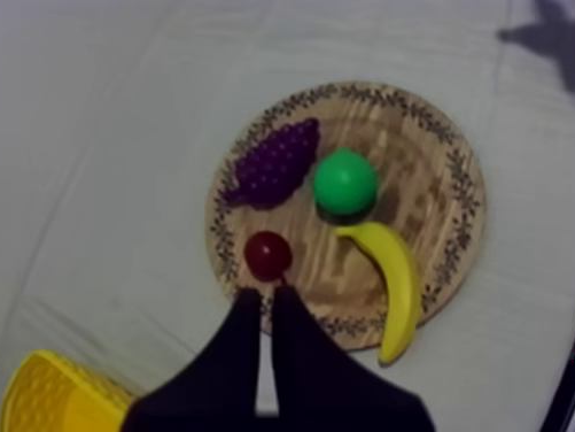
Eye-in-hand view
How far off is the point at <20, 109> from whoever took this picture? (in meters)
0.566 m
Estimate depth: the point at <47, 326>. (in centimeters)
60.5 cm
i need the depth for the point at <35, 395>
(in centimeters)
47.3 cm
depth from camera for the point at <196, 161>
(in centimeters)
60.8 cm
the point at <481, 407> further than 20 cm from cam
yes
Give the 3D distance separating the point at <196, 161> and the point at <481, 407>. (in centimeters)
47.5 cm
